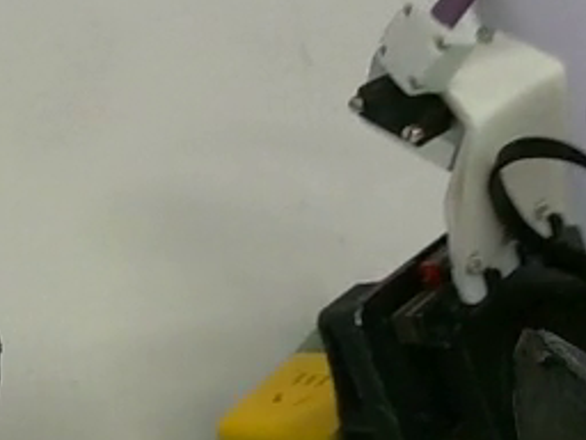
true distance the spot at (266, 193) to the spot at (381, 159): 12.3 cm
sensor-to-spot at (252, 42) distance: 65.6 cm
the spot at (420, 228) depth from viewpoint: 65.7 cm
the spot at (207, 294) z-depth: 51.7 cm
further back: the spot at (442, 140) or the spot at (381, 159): the spot at (381, 159)
